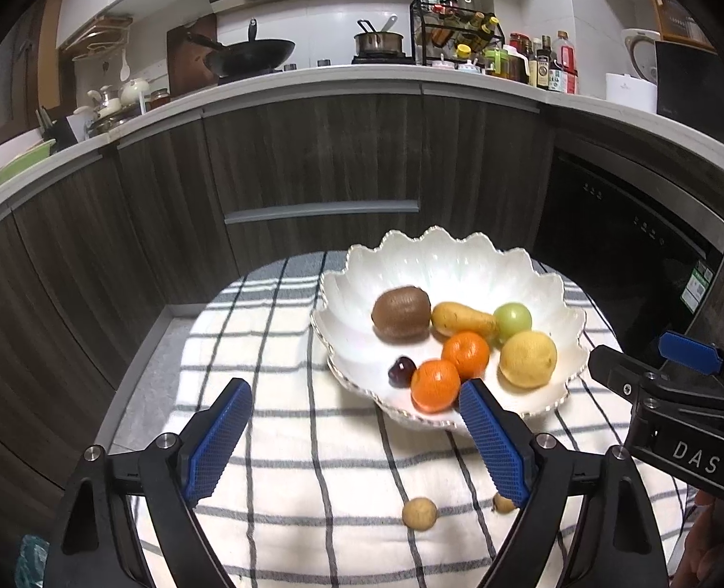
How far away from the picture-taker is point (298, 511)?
0.580 feet

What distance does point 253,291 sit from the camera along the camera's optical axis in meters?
0.40

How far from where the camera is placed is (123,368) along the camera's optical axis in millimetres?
714

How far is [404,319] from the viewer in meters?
0.29

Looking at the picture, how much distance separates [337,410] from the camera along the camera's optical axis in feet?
0.84

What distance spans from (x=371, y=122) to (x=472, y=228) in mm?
438

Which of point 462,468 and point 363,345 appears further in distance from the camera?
point 363,345

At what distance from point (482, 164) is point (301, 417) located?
782 mm

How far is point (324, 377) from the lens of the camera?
286 mm

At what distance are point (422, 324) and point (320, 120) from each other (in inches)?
24.30

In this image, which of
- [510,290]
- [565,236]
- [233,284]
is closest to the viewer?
[510,290]

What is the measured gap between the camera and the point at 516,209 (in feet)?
2.64

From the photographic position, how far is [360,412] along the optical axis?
0.829ft

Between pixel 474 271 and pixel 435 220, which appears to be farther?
pixel 435 220

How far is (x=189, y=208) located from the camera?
76.9 cm

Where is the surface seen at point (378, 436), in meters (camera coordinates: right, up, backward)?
(0.015, -0.124, -0.233)

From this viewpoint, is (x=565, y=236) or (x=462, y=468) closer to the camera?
(x=462, y=468)

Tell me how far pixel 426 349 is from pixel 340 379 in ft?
0.41

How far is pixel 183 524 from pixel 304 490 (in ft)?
0.61

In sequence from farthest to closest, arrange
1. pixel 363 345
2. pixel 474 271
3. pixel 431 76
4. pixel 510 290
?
pixel 431 76, pixel 474 271, pixel 510 290, pixel 363 345

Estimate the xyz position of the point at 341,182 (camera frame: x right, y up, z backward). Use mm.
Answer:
(-54, 306, -762)

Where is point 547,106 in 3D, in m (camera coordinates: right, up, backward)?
(0.536, 0.544, -0.586)

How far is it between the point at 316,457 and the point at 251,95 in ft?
2.58
